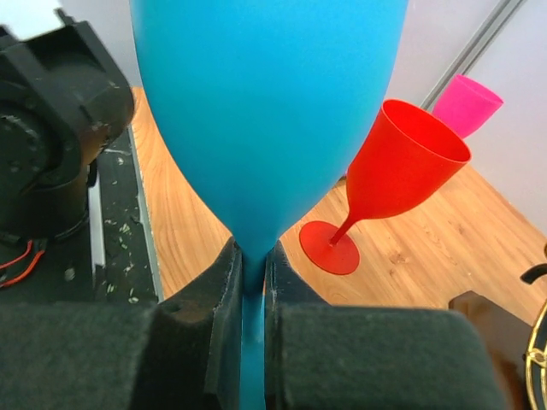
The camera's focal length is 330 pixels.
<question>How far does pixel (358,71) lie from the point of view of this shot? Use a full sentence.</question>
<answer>From where the picture was taken, pixel (358,71) is about 8.0 centimeters away.</answer>
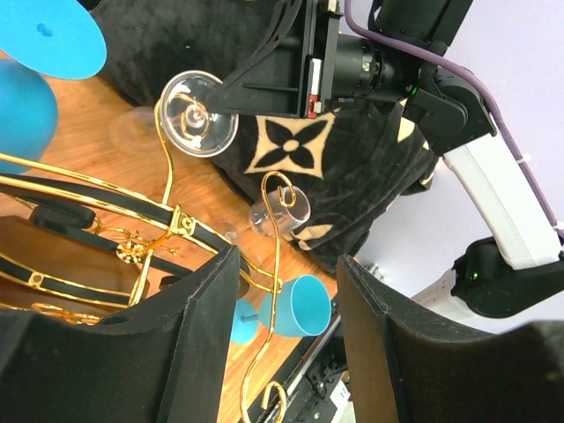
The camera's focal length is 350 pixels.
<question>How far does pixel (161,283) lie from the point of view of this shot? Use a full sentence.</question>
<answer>From where the picture was taken, pixel (161,283) is about 35.2 centimeters away.</answer>
